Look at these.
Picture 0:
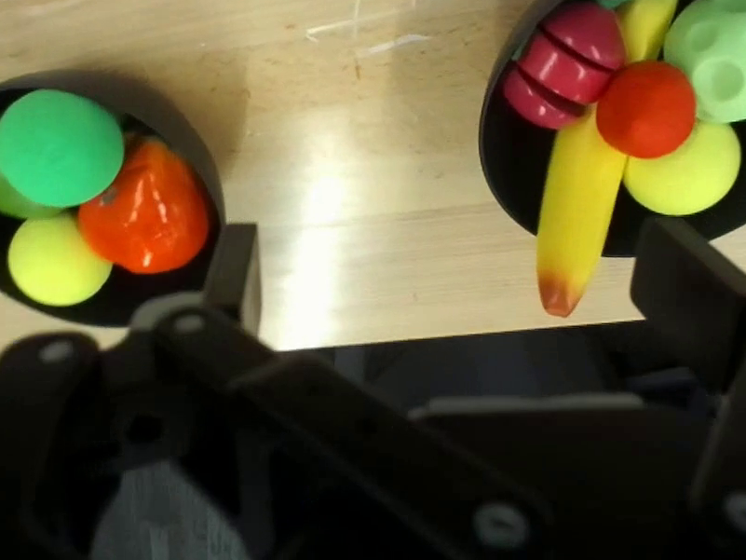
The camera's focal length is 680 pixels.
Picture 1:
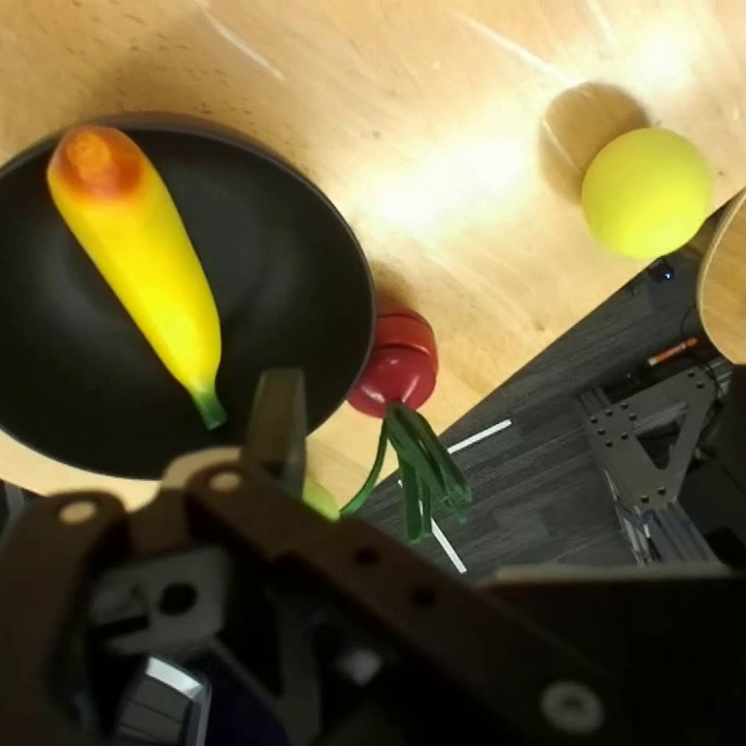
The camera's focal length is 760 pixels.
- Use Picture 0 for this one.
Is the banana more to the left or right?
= right
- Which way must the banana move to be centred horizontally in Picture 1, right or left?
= right
